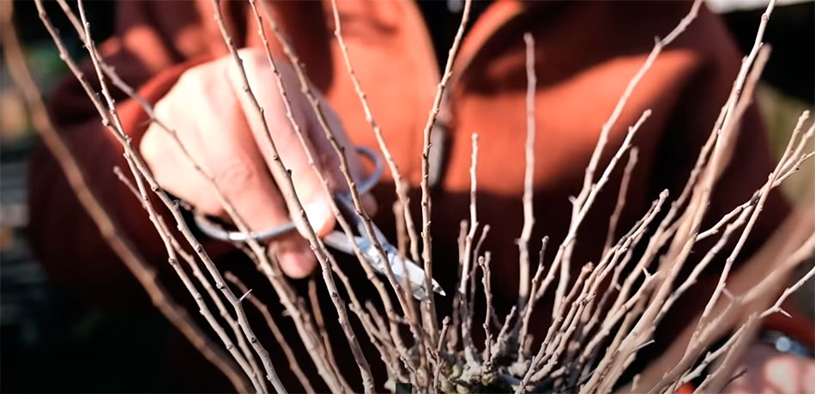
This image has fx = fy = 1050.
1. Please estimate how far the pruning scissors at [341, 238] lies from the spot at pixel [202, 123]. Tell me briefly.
Somewhere around 125 millimetres.
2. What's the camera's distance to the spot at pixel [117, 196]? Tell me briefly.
The depth is 774 millimetres.
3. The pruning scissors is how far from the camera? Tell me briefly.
Roughly 595 millimetres.
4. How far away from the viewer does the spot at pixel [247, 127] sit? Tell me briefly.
Estimated at 641 millimetres.
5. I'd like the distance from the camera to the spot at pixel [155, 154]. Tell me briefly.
It's roughly 671 millimetres from the lens.
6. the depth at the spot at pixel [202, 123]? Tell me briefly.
It's roughly 648 millimetres from the lens.
